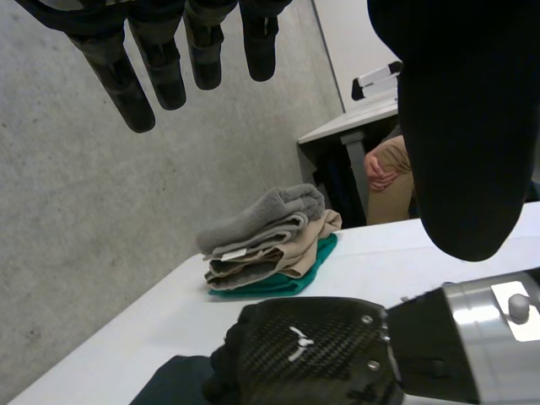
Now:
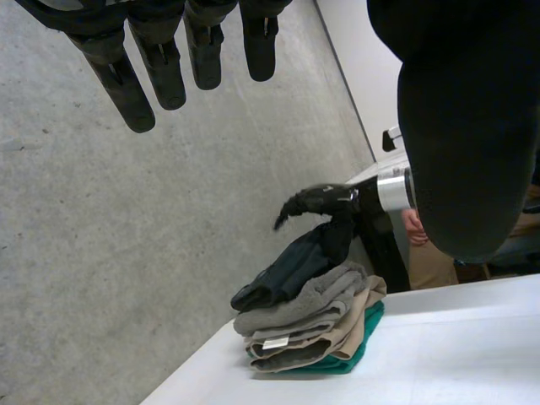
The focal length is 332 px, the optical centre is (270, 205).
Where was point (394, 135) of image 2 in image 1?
[364, 83]
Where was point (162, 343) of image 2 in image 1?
[122, 275]
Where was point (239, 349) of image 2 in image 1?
[198, 280]
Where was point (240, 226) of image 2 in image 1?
[204, 166]
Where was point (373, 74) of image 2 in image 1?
[348, 18]
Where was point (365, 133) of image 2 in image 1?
[336, 82]
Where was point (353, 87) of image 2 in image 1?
[326, 31]
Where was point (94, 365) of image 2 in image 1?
[51, 292]
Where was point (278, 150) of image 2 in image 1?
[244, 91]
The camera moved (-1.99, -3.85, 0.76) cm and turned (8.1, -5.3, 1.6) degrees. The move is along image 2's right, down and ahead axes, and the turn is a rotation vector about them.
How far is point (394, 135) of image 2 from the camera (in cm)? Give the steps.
Same point in image 1: (364, 83)
Lens distortion: small
With the camera's turn undone = (364, 83) rotated by (-8.1, 5.3, -1.6) degrees = (391, 128)
Parallax in y = 128 - 135 = -7 px, too small to triangulate
Estimated depth: about 197.6 cm
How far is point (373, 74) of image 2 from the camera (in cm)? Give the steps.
Same point in image 1: (348, 18)
Lens distortion: small
With the camera's turn undone = (348, 18) rotated by (-8.1, 5.3, -1.6) degrees = (370, 70)
Parallax in y = 70 - 74 = -4 px, too small to triangulate
Estimated depth: about 249.2 cm
